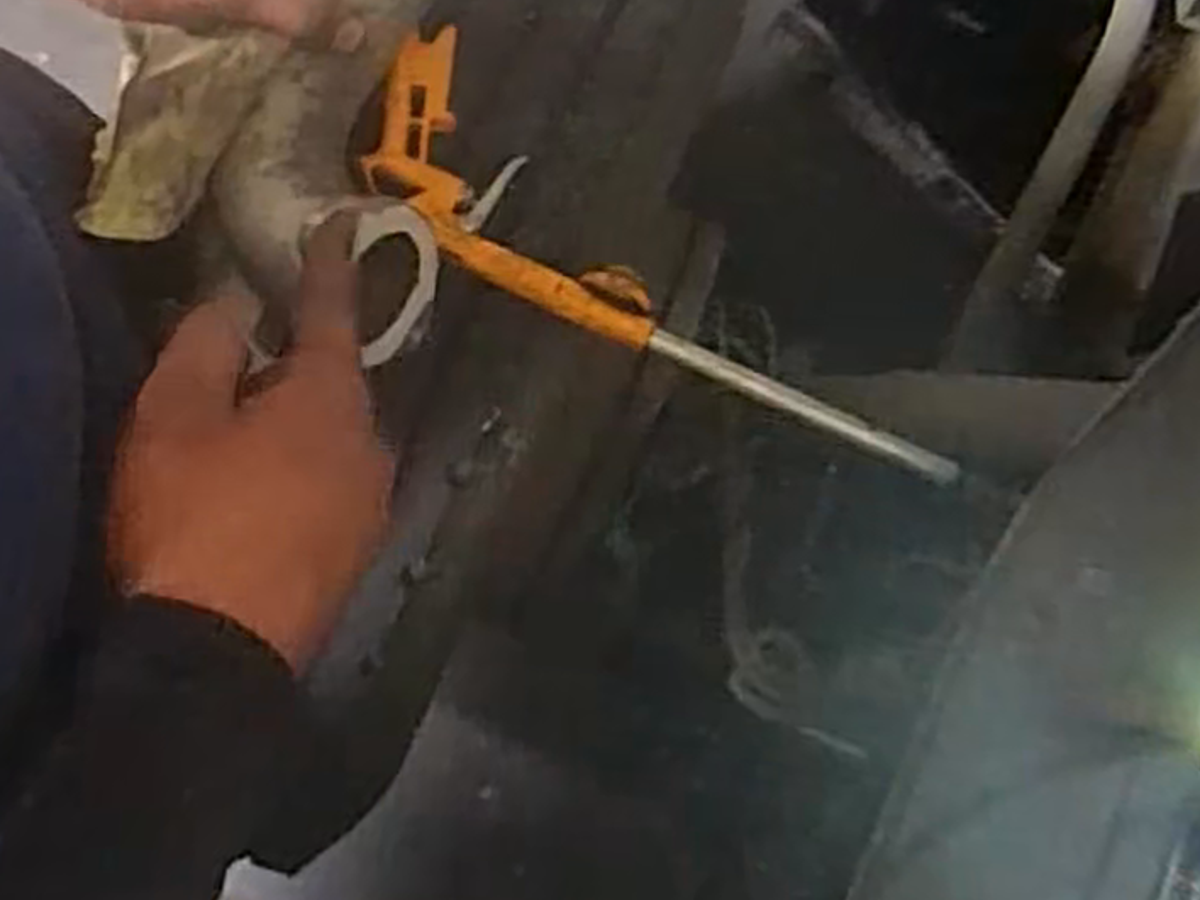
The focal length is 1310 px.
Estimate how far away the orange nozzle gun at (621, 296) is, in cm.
59.2
